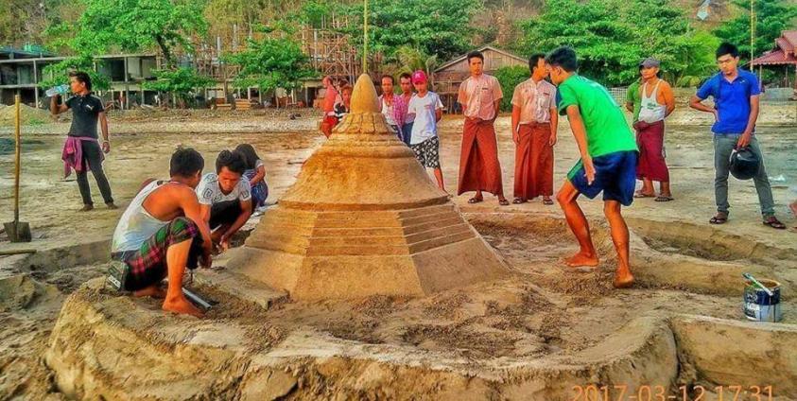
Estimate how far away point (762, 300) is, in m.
3.193
